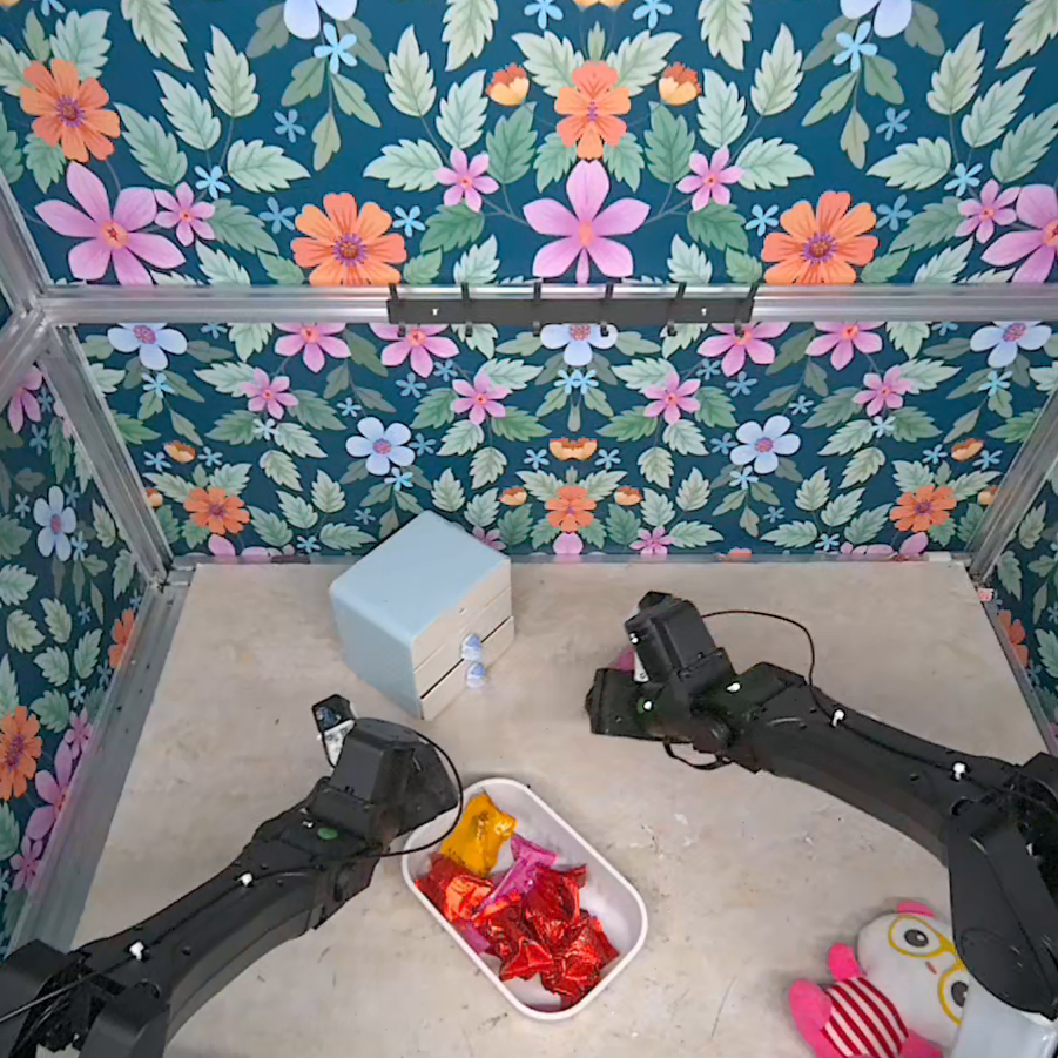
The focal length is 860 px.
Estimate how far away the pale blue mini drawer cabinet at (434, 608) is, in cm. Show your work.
Opposite edges: (373, 669), (494, 547)
True size: about 20.2 cm
Size in pixels = sqrt((494 - 373)^2 + (669 - 547)^2) = 172 px
Distance from the camera = focal length * true size / size in pixels = 860 * 20.2 / 172 = 101.0 cm
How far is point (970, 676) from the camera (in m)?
1.110
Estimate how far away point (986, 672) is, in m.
1.117
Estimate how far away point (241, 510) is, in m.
1.193
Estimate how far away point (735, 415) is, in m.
1.090
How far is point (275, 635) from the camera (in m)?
1.152
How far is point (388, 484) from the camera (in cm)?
116.8
